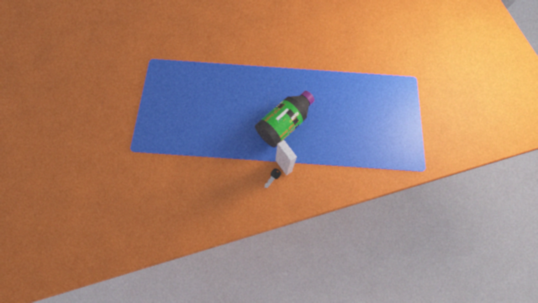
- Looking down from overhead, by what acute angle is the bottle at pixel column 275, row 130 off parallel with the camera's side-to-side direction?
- Around 45 deg
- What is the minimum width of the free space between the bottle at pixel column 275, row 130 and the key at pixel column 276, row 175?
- Around 0.04 m
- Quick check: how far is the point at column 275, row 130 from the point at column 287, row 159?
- Around 0.07 m
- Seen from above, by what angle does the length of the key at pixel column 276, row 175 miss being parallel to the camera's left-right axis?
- Around 52 deg
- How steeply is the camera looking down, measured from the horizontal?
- Around 71 deg
